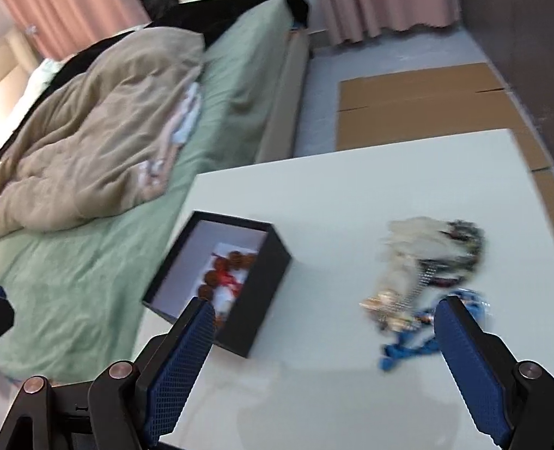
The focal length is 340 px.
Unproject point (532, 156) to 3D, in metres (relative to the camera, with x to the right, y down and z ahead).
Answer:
(0.747, -0.200, 0.766)

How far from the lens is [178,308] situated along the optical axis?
33.8 cm

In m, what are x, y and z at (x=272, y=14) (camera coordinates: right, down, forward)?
(-0.039, -0.721, 1.000)

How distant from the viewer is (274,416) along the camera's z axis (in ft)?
0.814

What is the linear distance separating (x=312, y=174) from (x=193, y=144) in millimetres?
277

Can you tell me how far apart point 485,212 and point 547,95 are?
77.2cm

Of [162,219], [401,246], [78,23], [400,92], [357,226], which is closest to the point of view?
[401,246]

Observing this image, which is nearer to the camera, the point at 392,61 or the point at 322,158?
the point at 322,158

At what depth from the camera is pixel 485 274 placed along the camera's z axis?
0.247m

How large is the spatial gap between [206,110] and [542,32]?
36.12 inches

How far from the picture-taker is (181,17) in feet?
3.487

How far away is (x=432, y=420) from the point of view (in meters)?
0.198

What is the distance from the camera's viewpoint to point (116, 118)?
0.622 metres

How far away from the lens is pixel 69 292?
0.456m

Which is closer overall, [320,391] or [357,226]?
[320,391]

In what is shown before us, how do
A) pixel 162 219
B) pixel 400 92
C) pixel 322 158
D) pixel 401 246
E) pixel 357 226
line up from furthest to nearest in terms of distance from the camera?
pixel 400 92 → pixel 162 219 → pixel 322 158 → pixel 357 226 → pixel 401 246

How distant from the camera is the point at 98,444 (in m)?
0.051

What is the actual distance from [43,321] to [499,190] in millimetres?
670

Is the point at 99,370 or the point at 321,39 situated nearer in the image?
the point at 99,370

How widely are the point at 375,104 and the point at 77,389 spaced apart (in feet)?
4.228

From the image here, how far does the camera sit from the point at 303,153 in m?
1.148

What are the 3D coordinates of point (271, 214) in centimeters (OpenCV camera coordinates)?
(-0.7, -1.2, 39.3)

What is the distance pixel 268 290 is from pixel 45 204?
1.792 feet
